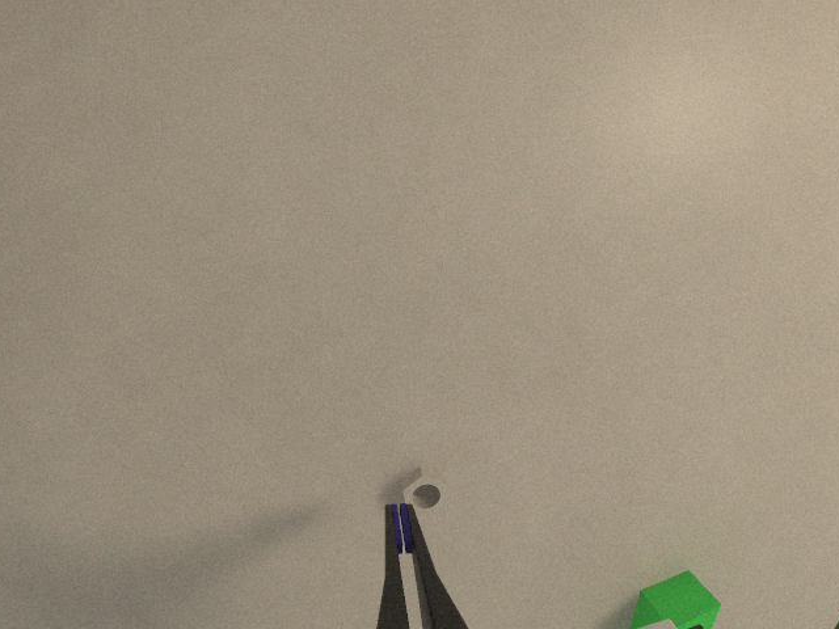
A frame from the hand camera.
(1) Which direction along each gripper axis, and how far, to get the fingertips on the block?
Solution: Right by 18.0 cm / down by 10.4 cm / forward by 1.2 cm
(2) How far is it from the fingertips to the point at (98, 554)?
Solution: 18.0 cm
(3) How far apart sideways are the gripper tips and the point at (58, 49), and in what direction?
Solution: Left by 16.8 cm
(4) What do the fingertips have to move, sideways, up/down and forward/back, to reach the point at (656, 36)?
Solution: Right by 13.8 cm / up by 21.7 cm / forward by 2.9 cm
(5) To point my fingers straight at the point at (58, 49), up or down in my image?
Solution: Up
(6) The point at (58, 49): how far in front of the fingers, along the direction the hand points?
Solution: 2.7 cm
